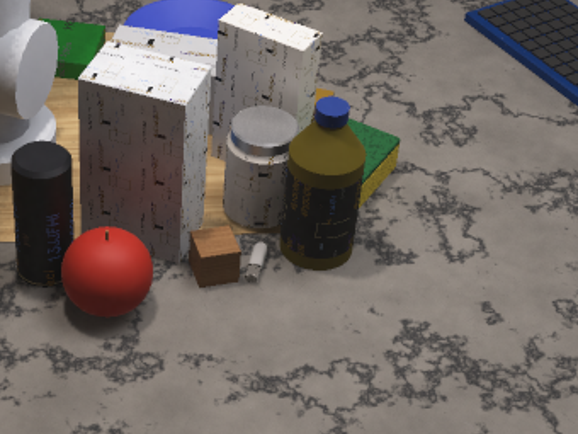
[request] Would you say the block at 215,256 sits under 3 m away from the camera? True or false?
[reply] True
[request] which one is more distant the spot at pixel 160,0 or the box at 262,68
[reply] The spot at pixel 160,0
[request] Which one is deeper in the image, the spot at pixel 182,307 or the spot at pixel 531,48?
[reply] The spot at pixel 531,48
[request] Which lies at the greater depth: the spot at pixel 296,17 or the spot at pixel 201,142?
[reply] The spot at pixel 296,17
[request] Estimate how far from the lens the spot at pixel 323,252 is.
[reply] 1.32 m
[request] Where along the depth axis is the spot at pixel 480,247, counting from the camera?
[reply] 1.38 m
